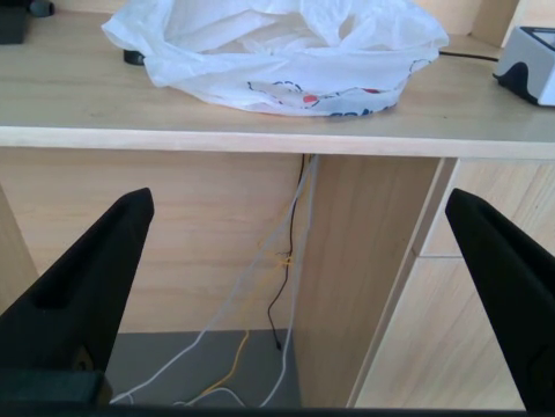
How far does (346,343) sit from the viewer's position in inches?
27.37

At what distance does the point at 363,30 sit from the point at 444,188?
0.206 m

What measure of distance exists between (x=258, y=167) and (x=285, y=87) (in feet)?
1.781

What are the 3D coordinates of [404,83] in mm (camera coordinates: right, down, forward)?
(133, -130, 398)

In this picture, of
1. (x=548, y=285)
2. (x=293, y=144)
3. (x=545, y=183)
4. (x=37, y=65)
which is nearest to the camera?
(x=548, y=285)

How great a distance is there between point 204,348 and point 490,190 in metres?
1.013

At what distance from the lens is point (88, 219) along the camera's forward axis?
95.7cm

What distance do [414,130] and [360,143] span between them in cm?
6.0

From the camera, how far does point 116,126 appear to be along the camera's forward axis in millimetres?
339

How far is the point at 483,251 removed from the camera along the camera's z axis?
4.32 inches

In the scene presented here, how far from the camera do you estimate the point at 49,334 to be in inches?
2.82

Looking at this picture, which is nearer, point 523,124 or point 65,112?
point 65,112

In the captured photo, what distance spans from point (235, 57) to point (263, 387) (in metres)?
1.029

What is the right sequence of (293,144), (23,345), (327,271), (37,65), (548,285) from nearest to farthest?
1. (23,345)
2. (548,285)
3. (293,144)
4. (37,65)
5. (327,271)

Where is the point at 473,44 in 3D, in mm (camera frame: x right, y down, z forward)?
(359, -300, 694)

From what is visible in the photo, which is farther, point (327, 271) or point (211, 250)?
point (211, 250)

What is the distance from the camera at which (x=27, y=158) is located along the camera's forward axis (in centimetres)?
83.8

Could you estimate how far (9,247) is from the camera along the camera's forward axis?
88.3 centimetres

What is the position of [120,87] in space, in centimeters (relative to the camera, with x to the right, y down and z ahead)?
(-17.3, -13.3, 41.4)

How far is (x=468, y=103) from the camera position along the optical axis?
440mm

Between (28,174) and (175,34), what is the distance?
670 mm

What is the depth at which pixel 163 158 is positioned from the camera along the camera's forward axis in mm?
874

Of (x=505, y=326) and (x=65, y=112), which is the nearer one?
(x=505, y=326)
